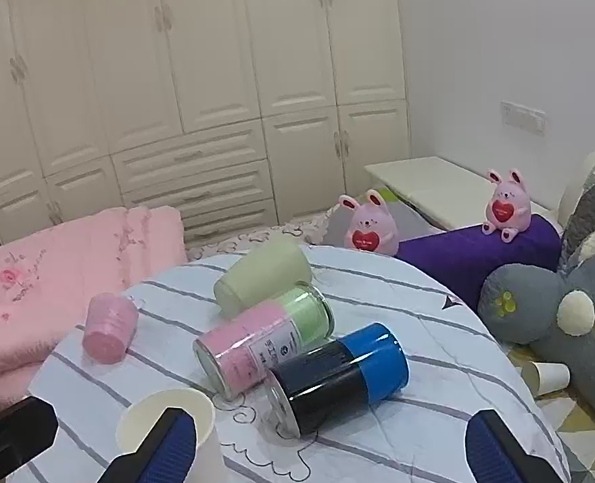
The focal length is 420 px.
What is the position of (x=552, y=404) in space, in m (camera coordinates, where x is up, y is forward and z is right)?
(-0.303, 0.654, 0.496)

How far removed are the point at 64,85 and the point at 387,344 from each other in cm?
211.4

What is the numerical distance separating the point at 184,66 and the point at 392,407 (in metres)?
1.973

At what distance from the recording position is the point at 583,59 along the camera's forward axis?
3.110 feet

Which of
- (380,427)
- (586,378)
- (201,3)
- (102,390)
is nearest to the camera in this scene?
(380,427)

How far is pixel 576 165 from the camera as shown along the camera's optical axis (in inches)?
42.97

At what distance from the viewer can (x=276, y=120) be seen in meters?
2.096

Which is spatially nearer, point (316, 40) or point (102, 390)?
point (102, 390)

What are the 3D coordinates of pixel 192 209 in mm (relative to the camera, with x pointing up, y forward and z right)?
(177, 2167, -555)

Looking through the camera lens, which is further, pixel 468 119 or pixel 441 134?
pixel 441 134

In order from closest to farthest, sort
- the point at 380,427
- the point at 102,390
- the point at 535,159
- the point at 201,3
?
the point at 380,427 < the point at 102,390 < the point at 535,159 < the point at 201,3

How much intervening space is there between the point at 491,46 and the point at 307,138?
106.8 cm

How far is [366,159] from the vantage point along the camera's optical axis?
226.8 cm

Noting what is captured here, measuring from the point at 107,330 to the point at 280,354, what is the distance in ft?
0.714

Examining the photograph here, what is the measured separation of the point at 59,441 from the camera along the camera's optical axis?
0.346m

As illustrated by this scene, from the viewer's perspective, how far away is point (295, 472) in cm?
29.3

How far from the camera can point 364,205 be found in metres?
0.853

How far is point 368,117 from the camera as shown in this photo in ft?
7.154

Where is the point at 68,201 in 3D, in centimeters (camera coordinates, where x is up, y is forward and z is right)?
(25.2, 199.1, -121.8)

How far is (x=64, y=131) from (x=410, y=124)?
1830mm

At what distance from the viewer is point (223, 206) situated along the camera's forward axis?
2.197 metres

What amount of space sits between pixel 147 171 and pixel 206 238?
488 millimetres

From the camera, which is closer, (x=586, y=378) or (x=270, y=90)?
(x=586, y=378)
